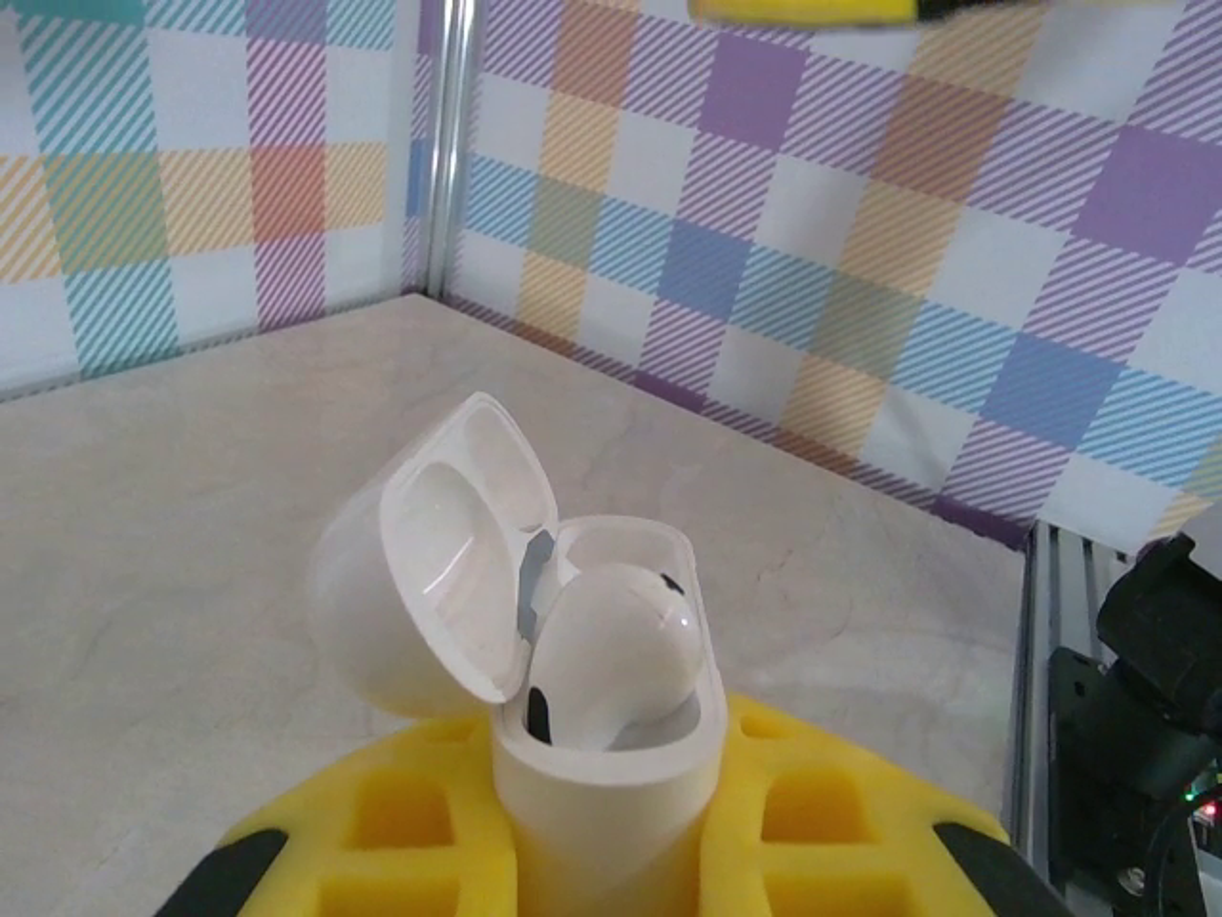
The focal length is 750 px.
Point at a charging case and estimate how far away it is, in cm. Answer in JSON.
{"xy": [443, 564], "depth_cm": 6.8}
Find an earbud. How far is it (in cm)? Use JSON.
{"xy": [617, 658], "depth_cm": 6.5}
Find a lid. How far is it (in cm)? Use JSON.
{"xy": [468, 501], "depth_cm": 7.9}
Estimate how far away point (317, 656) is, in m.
0.41
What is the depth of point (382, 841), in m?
0.07
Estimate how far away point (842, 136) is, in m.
0.69
